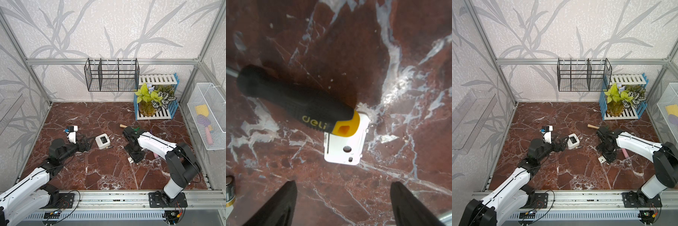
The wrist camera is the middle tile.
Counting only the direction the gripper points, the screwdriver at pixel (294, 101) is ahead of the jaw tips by 0.015 metres.
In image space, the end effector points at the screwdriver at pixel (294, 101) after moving up.
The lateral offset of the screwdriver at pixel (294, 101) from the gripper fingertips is 0.032 metres left.
